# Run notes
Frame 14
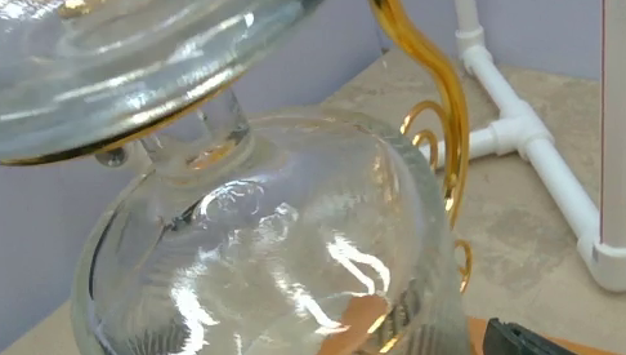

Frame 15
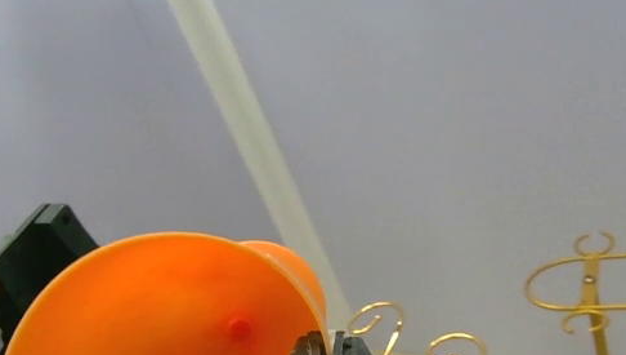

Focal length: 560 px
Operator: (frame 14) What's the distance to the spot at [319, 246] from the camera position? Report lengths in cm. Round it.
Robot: 9
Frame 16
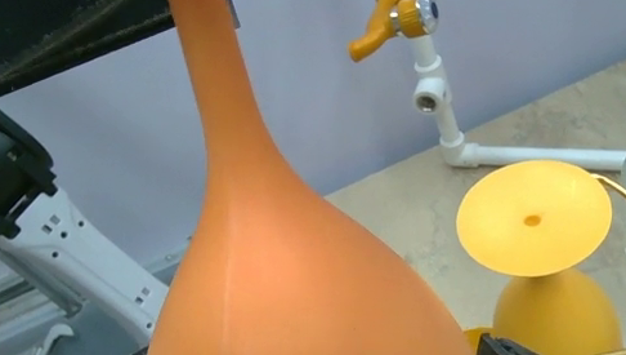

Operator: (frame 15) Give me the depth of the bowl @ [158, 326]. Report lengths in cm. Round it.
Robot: 15
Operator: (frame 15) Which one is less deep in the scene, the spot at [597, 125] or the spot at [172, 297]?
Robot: spot at [172, 297]
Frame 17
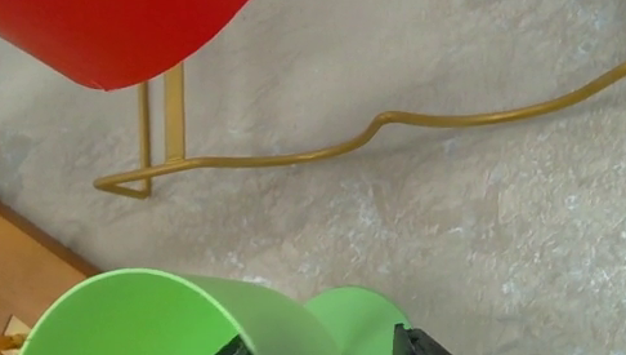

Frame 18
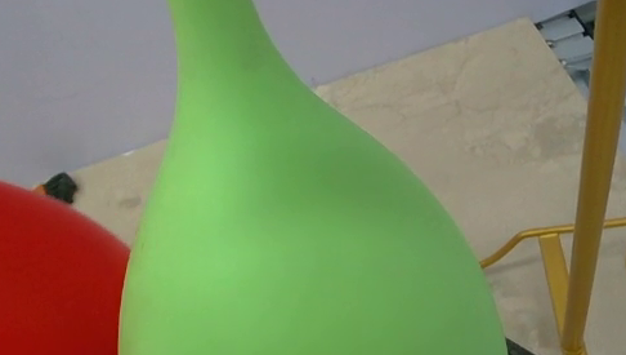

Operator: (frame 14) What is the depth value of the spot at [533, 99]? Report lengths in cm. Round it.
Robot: 61
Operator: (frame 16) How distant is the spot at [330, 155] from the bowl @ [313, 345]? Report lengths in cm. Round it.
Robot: 77
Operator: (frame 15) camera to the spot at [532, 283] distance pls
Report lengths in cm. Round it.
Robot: 74
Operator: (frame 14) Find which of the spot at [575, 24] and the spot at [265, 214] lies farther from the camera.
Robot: spot at [575, 24]
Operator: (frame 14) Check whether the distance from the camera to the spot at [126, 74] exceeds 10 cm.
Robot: no
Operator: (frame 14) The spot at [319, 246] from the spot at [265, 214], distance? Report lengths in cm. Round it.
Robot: 1
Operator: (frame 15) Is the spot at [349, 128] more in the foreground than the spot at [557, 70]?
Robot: no
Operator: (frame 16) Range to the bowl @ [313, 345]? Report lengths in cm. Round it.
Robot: 8
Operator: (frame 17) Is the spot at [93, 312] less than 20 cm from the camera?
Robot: yes
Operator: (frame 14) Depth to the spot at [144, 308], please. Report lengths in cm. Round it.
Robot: 9
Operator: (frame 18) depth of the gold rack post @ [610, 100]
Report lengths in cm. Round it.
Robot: 16
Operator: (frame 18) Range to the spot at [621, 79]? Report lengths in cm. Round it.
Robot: 16
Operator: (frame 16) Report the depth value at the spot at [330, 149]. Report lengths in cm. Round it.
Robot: 84
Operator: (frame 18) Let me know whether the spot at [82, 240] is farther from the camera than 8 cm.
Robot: yes
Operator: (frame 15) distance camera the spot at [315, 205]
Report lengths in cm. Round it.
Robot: 94
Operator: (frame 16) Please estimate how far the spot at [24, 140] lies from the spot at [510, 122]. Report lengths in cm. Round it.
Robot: 62
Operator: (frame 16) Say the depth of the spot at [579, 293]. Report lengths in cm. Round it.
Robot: 31
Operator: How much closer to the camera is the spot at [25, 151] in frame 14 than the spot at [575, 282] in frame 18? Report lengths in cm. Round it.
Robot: 16
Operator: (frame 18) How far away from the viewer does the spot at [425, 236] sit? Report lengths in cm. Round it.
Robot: 8
